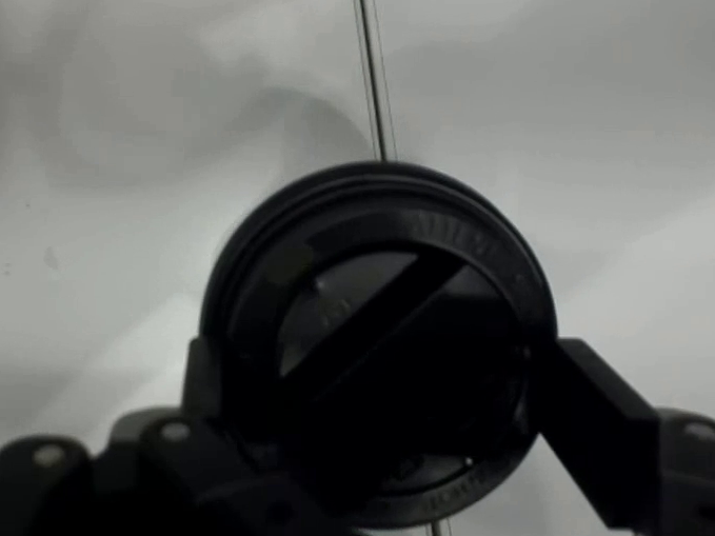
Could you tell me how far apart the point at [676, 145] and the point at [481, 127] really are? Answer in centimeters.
About 7.5 cm.
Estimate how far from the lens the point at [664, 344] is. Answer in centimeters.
About 31.0 cm.
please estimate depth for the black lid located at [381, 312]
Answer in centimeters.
About 15.6 cm.
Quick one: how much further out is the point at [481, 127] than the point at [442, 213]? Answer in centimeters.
About 11.9 cm.
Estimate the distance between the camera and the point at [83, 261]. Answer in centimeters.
About 24.0 cm.
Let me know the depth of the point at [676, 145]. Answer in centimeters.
About 30.0 cm.
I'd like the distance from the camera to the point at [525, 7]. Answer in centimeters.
About 27.5 cm.
